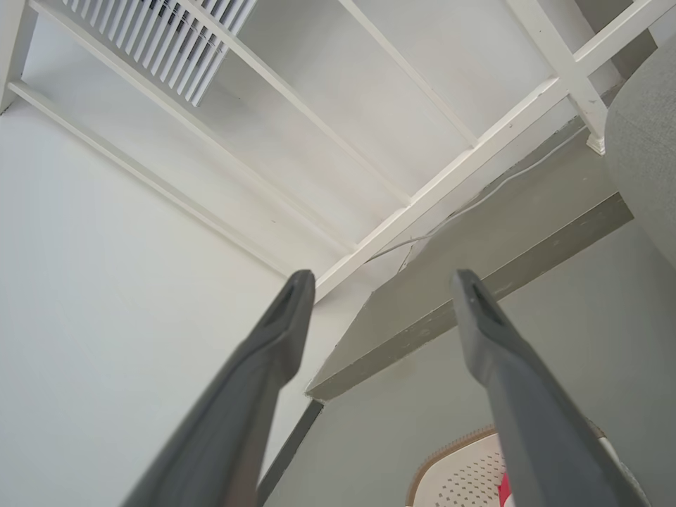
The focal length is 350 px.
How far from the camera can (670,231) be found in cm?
28.0

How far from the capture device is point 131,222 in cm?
83.9

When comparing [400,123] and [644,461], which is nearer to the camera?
[644,461]

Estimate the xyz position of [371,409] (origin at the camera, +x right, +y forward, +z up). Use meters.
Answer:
(0.083, 0.827, -0.376)

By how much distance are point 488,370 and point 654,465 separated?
475 mm

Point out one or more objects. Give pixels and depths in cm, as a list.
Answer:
- basket (455, 471): 44.7 cm

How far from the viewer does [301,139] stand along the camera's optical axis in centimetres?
94.1

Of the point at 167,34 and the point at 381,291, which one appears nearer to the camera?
the point at 167,34

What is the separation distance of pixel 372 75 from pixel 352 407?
0.838m

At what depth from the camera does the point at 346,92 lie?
865mm

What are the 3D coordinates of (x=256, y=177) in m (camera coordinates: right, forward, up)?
(-0.173, 0.766, 0.166)

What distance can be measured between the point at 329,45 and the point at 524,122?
487 mm

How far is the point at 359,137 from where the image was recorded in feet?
3.037

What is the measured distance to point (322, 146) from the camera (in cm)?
94.2

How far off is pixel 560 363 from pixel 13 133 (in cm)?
114.8

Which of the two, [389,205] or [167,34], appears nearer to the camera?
[167,34]

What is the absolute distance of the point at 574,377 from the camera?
0.480m

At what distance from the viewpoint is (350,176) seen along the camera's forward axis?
97.8 cm
